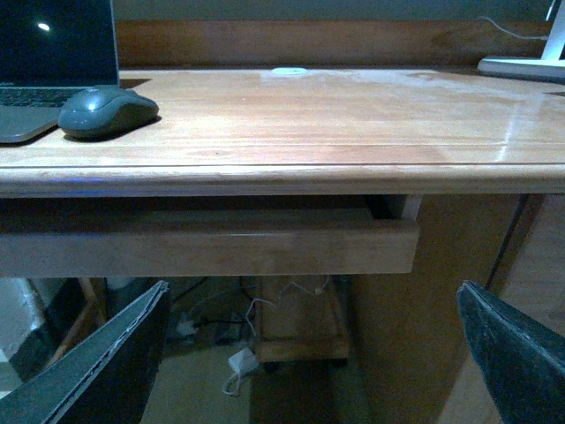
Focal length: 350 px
Could you estimate how far point x=17, y=168 is from the camera? [m] approx. 0.26 m
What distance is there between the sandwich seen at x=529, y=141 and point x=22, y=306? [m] no sandwich in view
Do you see a dark grey mouse anywhere? yes
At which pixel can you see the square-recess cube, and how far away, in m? not visible
Need depth of the desk seen at x=291, y=249 from the camera. [m] approx. 0.31 m
